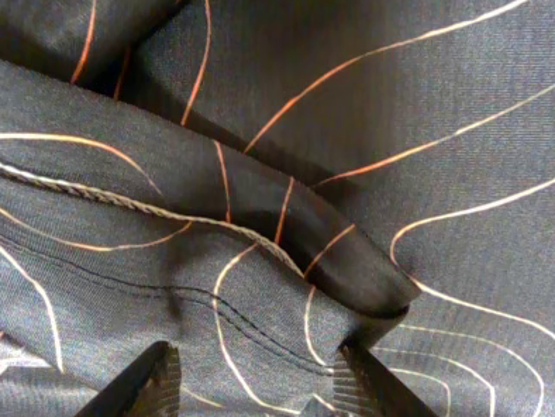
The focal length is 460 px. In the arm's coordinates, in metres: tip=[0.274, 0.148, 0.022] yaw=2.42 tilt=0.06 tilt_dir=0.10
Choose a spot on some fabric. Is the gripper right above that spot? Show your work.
Fabric: at (207, 150)
Going straight down, the gripper lands at: (257, 320)
Gap right in the image: about -0.012 m
Gap up in the image: about 0.039 m
Image right, in the arm's axes = (cos(yaw), sin(yaw)) = (cos(2.42), sin(2.42)) = (-0.751, 0.661)
Image up, in the arm's axes = (-sin(yaw), cos(yaw)) = (-0.661, -0.751)
Move = gap right * image right + gap up * image up = -0.012 * (-0.751, 0.661) + 0.039 * (-0.661, -0.751) = (-0.017, -0.037) m
New position = tip + move = (0.274, 0.148) + (-0.017, -0.037) = (0.257, 0.111) m
Length of the move = sqrt((-0.017)^2 + (-0.037)^2) = 0.041 m
Lined up (within 0.02 m)? 0.041 >= 0.02, so no
